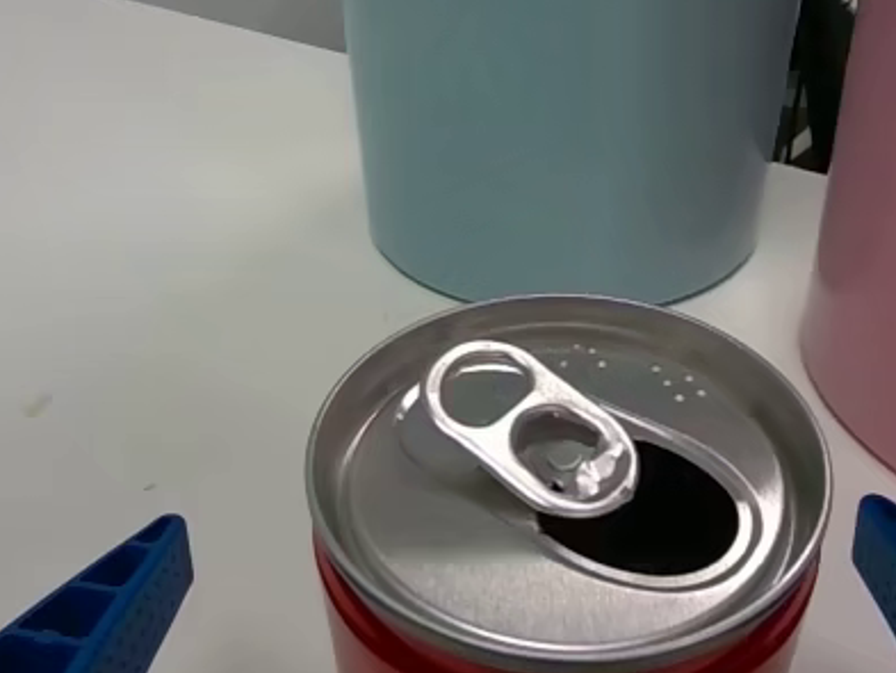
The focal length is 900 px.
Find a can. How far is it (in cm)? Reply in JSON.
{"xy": [566, 614], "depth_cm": 7.5}
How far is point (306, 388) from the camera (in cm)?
25.8
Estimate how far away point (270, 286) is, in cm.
30.4
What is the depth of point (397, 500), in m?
0.09
